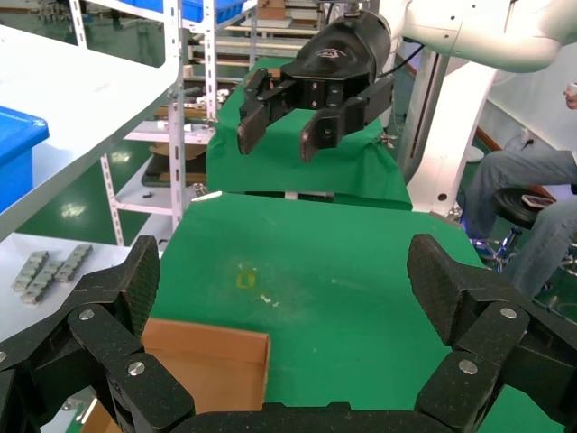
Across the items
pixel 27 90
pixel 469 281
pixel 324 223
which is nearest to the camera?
pixel 469 281

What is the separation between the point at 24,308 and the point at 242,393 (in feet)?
1.650

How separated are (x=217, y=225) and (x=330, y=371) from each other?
1.271 ft

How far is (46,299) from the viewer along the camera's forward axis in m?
0.733

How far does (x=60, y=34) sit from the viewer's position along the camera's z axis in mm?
3680

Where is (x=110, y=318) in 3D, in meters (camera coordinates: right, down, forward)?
(-0.047, 0.027, 0.099)

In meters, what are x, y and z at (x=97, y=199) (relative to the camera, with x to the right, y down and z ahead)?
(-1.125, -0.099, 2.223)

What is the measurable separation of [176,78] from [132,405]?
0.669 meters

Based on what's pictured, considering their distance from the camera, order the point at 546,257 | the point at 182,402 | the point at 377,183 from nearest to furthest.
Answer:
the point at 182,402 < the point at 377,183 < the point at 546,257

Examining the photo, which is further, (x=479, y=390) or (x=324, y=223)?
(x=324, y=223)

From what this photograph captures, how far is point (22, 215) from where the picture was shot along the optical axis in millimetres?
324

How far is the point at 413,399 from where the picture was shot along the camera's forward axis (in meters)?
0.519

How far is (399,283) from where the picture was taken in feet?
2.314

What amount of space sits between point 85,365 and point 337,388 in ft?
1.559

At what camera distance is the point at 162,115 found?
64.47 inches

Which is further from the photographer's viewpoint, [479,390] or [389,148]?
[389,148]

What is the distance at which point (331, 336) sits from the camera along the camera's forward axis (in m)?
0.589

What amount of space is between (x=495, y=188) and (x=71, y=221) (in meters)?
2.204

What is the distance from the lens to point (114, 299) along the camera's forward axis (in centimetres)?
10.8

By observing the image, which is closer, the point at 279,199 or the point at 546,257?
the point at 279,199

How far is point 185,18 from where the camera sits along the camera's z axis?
1.253m

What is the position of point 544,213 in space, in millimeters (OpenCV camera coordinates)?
(1035, -12, 1679)

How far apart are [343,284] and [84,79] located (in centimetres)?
53.9
